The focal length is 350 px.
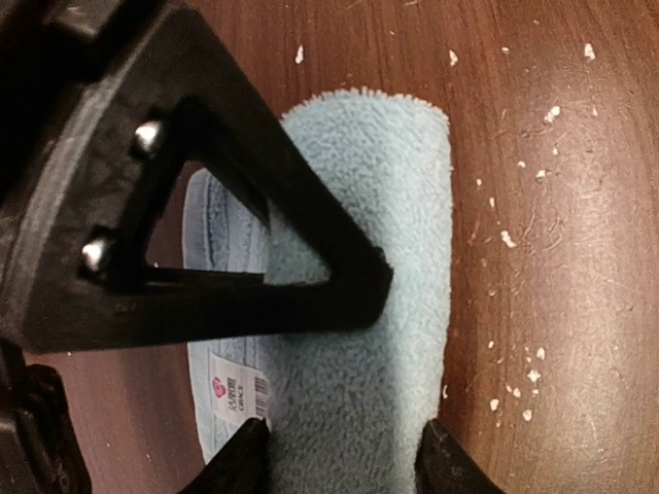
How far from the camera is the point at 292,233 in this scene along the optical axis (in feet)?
0.27

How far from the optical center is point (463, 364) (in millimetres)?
109

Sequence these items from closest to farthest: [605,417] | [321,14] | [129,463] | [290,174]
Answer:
1. [290,174]
2. [605,417]
3. [321,14]
4. [129,463]

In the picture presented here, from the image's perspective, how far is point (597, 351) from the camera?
91 millimetres

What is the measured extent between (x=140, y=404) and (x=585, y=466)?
23.1cm

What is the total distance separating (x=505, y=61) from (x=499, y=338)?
0.320 ft

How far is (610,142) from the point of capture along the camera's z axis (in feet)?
0.29

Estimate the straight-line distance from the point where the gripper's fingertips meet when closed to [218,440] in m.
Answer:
0.08

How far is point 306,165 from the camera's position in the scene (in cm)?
7.0

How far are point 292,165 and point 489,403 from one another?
100 mm

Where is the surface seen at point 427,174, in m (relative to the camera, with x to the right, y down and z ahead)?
(0.025, -0.024, 0.094)

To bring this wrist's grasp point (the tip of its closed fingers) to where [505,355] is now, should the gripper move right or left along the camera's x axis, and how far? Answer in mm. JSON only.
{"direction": "right", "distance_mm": 55}

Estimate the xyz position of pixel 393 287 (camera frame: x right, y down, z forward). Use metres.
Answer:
(0.015, 0.008, 0.090)

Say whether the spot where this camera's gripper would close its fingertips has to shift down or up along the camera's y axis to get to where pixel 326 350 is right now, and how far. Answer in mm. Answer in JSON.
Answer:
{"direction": "up", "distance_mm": 29}

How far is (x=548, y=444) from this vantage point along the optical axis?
0.317 ft

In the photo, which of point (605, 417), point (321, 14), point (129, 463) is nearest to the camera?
point (605, 417)

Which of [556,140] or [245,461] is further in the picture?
[556,140]

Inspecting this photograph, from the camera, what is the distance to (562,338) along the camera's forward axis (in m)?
0.10

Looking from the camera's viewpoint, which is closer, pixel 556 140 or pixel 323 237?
pixel 323 237

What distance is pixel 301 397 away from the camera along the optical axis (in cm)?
8.7

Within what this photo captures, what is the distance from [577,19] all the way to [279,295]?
143 mm

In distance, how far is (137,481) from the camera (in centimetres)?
18.8

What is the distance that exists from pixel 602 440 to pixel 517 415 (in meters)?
0.04

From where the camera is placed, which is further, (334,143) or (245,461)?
(334,143)

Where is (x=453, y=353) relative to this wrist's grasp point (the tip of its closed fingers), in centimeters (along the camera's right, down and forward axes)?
(3.8, -2.0, 1.7)

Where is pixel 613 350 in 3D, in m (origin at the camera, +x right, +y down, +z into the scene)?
(0.093, 0.031, 0.089)
